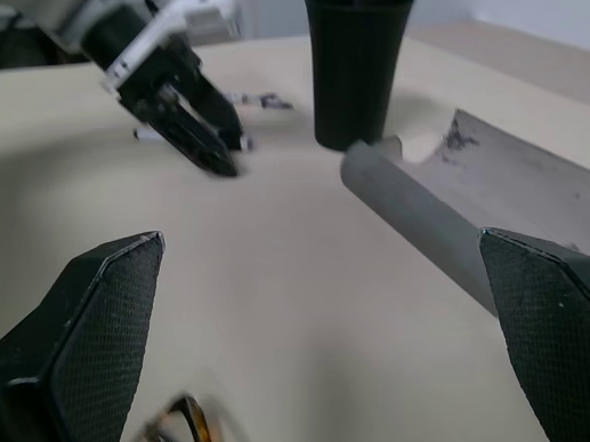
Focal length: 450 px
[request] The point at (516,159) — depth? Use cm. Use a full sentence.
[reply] The point at (516,159) has a depth from the camera of 34.7 centimetres.
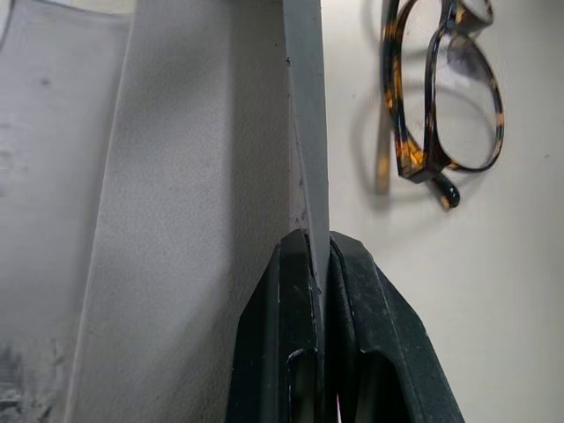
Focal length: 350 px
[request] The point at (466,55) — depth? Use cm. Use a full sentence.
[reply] The point at (466,55) has a depth from the camera of 15.1 centimetres.
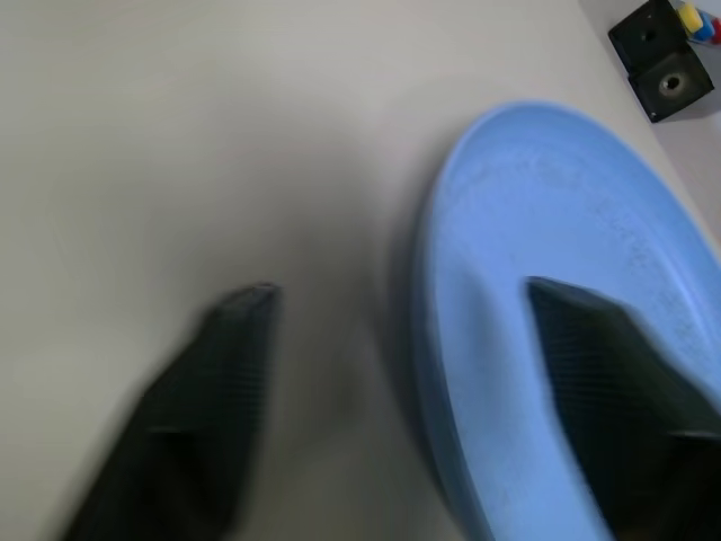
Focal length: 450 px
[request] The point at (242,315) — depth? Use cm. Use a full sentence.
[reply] The point at (242,315) has a depth from the camera of 7.8 centimetres.
